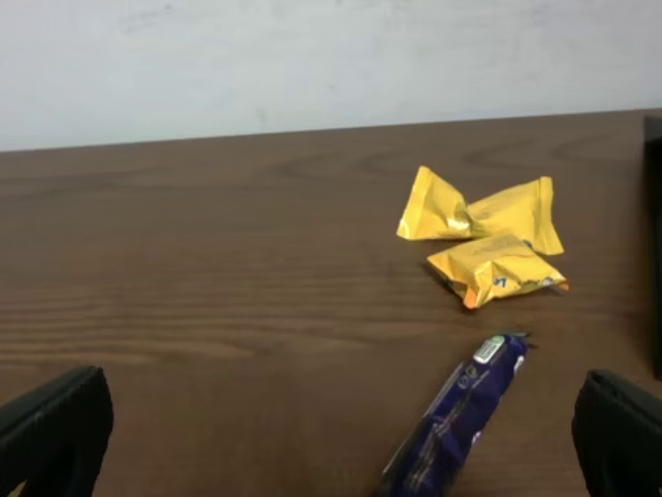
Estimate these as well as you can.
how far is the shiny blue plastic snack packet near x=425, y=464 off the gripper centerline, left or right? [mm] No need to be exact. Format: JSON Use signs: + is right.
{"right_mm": 38}
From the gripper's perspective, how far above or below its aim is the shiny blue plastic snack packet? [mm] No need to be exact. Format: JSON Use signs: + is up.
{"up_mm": -117}
